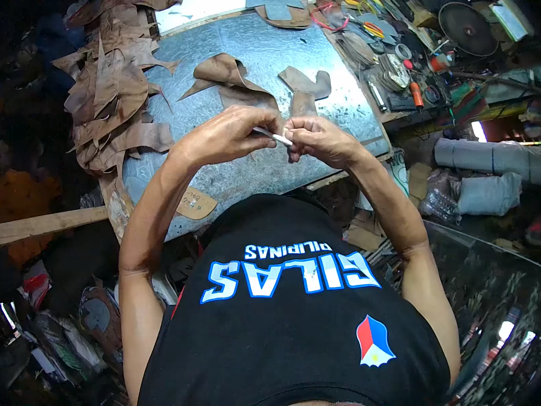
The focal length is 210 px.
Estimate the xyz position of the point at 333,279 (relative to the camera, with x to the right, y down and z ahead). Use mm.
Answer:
(75, 92, 230)

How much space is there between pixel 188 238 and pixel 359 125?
0.577 metres

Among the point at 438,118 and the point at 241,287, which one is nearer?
the point at 241,287

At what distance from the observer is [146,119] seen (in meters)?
0.454

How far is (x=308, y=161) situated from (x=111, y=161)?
1.709 ft

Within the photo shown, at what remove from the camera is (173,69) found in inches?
18.69

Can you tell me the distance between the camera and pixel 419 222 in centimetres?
30.7

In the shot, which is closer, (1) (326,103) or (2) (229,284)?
(2) (229,284)

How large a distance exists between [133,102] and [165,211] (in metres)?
0.364

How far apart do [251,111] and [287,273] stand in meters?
0.209

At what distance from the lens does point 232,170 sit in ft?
1.666

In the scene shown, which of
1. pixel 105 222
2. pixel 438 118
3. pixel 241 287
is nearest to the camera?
pixel 241 287

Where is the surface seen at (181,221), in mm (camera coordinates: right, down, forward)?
(-222, 46, 489)

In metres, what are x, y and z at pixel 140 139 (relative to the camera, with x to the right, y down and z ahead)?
(-0.329, -0.163, 0.437)

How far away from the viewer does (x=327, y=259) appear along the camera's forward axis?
26.6 centimetres

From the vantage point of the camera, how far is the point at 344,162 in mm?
303

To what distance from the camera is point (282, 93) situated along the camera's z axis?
52.2cm

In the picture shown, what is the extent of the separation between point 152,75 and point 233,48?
25.8 cm

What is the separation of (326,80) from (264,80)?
0.593 feet

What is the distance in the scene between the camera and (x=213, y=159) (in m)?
0.243

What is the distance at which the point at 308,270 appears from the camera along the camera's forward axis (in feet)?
0.837

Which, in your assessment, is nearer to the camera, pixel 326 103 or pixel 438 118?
pixel 326 103

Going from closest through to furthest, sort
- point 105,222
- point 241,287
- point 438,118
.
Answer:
1. point 241,287
2. point 105,222
3. point 438,118
